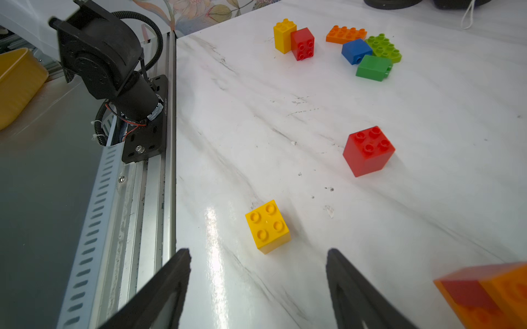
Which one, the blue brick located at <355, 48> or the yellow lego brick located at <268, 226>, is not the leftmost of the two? the blue brick
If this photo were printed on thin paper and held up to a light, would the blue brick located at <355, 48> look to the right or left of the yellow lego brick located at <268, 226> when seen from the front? right
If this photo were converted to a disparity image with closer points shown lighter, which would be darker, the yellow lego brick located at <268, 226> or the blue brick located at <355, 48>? the blue brick
